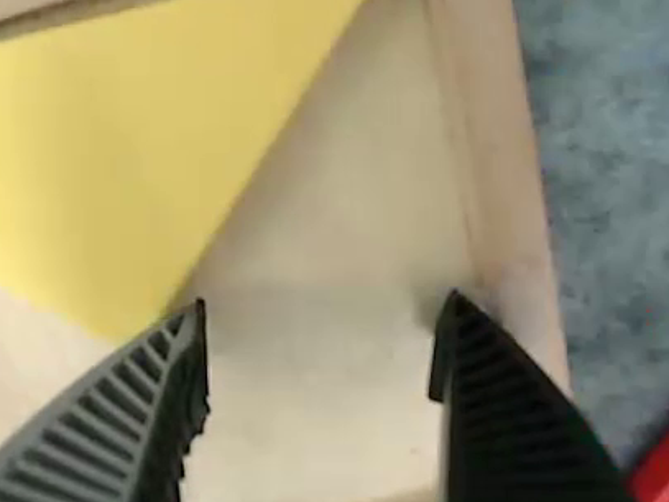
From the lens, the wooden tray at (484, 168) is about 11 cm away.
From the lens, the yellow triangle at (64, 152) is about 10 cm away.
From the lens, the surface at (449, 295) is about 12 cm away.
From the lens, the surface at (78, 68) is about 10 cm away.
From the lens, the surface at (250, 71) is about 10 cm away.
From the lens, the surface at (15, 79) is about 10 cm away.
